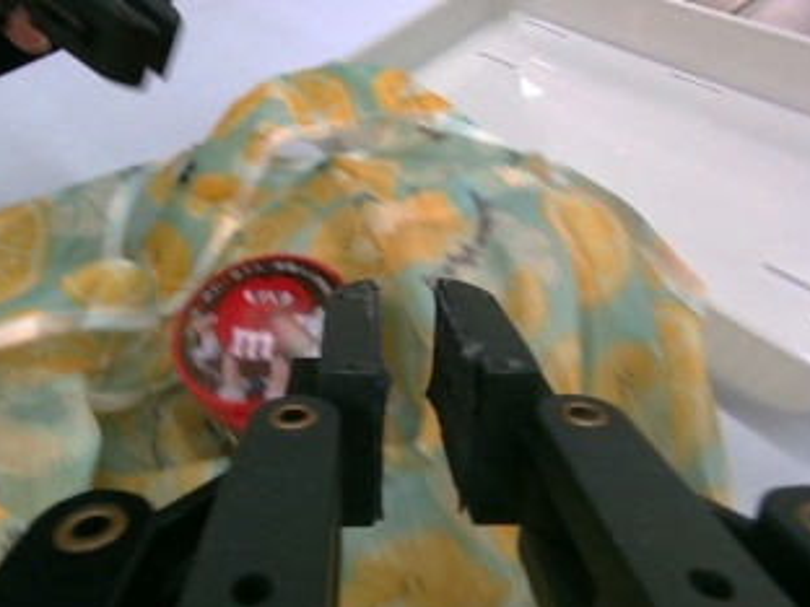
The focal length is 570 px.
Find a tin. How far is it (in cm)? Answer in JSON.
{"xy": [247, 338], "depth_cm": 18.4}
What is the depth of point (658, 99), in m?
0.353
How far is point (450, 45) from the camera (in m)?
0.408
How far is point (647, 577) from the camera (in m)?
0.050
